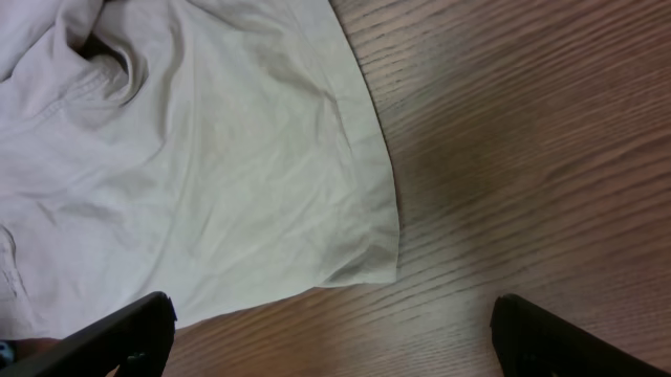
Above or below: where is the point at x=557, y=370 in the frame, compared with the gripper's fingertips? Below.
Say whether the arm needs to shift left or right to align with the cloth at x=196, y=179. Left.
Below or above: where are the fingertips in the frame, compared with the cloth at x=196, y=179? Below.
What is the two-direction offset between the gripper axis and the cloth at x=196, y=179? Left by 12.6 cm, down by 5.2 cm.
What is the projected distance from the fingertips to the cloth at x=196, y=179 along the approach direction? 21.3 cm.
